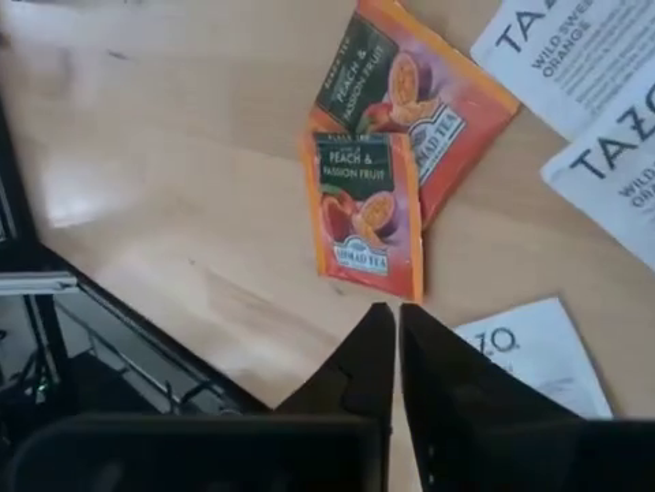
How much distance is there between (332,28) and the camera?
192 millimetres

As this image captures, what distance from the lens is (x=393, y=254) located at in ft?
0.656

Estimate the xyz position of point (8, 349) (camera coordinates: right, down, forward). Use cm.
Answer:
(-45.0, 14.6, 65.6)

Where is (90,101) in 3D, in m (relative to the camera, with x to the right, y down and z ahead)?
(-0.191, -0.117, 0.370)

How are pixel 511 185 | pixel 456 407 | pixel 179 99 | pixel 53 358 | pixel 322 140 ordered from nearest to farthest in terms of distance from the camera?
1. pixel 456 407
2. pixel 511 185
3. pixel 322 140
4. pixel 179 99
5. pixel 53 358

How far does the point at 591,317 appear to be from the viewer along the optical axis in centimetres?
15.2

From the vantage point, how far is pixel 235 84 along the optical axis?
245 mm

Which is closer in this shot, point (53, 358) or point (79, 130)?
point (79, 130)

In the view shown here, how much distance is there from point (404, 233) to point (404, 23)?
8.3cm

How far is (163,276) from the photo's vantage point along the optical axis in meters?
0.376

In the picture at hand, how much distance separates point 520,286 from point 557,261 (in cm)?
1.8

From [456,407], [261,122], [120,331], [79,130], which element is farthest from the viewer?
[120,331]

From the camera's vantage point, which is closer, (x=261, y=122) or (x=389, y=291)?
(x=389, y=291)

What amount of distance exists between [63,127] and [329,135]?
33.4 cm

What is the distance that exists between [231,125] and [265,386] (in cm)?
17.8

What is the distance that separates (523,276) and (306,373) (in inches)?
6.29

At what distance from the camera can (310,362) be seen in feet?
0.899

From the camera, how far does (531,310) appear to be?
0.166m

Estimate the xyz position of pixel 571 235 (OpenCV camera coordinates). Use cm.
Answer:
(8.5, -0.4, 14.9)

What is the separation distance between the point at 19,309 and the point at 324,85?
607mm

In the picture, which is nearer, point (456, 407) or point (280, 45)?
point (456, 407)

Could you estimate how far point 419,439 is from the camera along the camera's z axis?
0.086 meters

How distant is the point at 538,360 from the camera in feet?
0.551
